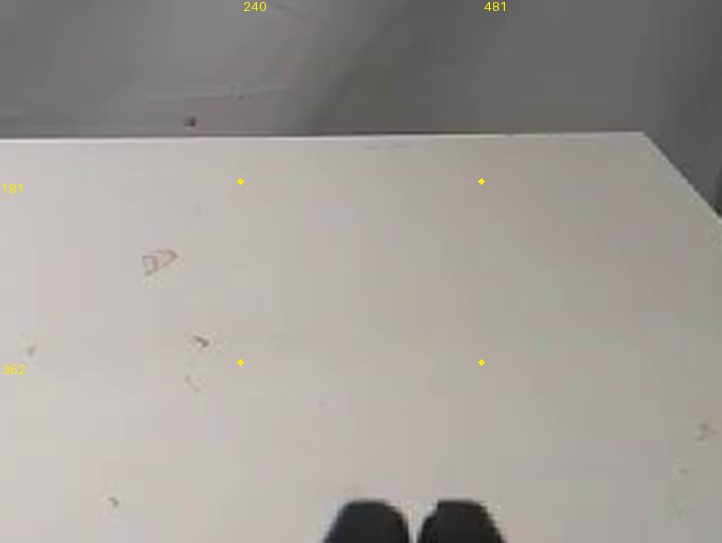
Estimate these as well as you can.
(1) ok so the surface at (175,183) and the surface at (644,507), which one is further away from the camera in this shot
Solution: the surface at (175,183)
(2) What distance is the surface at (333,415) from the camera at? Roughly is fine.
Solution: approximately 463 mm
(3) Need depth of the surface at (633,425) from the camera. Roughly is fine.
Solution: approximately 470 mm
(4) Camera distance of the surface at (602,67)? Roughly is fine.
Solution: approximately 981 mm
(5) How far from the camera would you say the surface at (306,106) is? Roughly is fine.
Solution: approximately 944 mm
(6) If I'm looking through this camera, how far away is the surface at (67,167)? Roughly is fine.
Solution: approximately 624 mm
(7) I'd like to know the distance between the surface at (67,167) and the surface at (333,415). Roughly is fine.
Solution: approximately 230 mm
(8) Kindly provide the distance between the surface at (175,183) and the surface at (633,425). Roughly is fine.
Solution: approximately 258 mm
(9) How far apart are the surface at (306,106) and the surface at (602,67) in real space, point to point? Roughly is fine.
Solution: approximately 227 mm
